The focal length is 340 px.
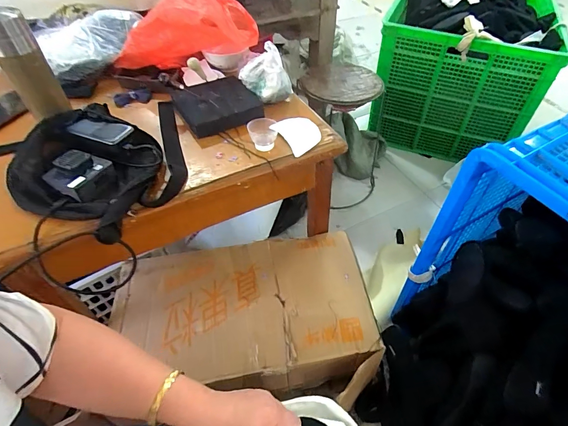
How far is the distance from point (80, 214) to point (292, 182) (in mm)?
351

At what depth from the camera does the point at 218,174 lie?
0.61 m

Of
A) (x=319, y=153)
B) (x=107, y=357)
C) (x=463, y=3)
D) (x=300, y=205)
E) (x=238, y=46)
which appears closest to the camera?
(x=107, y=357)

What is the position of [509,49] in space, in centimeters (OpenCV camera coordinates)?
(77.8, -56.7, 109.7)

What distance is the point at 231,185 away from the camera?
0.62 metres

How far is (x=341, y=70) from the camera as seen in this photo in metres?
1.14

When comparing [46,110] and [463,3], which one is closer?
[46,110]

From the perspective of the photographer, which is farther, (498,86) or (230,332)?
(498,86)

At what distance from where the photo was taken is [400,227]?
1228mm

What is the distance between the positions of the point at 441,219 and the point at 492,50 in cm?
84.9

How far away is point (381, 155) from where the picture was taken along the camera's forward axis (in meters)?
1.51

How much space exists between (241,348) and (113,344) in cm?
33.4

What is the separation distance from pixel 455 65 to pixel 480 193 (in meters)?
0.79

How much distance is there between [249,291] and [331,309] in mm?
184

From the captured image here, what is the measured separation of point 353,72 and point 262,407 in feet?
3.40

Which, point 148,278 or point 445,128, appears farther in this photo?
point 445,128

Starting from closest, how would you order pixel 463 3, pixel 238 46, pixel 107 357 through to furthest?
pixel 107 357
pixel 238 46
pixel 463 3

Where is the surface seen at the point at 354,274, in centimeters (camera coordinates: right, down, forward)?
(16.7, 14.4, 77.8)

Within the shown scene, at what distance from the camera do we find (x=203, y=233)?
3.995 ft

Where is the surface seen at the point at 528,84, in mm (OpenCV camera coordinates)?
(887, -468, 1145)

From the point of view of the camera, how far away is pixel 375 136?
144.6cm

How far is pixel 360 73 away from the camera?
1.12 meters

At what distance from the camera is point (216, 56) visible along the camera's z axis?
816mm
